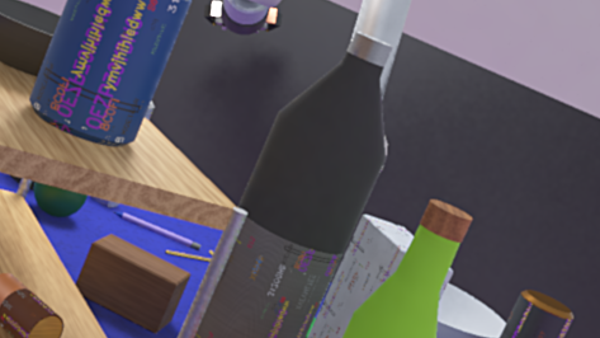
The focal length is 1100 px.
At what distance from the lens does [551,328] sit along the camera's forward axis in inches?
42.08

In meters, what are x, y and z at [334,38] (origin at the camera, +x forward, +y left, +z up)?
(1.673, -0.052, 0.197)

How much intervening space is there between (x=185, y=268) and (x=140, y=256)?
190 mm

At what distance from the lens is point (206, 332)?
0.83 meters

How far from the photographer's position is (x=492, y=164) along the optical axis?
1578mm

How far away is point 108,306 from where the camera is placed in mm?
956

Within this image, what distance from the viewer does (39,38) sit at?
0.83 metres

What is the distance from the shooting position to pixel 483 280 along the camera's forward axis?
1585mm

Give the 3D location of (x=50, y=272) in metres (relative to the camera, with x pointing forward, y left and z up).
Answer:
(0.935, 0.215, -0.089)

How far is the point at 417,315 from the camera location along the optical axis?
738 mm

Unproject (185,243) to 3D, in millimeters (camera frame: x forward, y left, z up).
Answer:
(1230, 128, -83)

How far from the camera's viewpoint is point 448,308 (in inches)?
50.02

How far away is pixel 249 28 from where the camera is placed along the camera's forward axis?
1544 mm
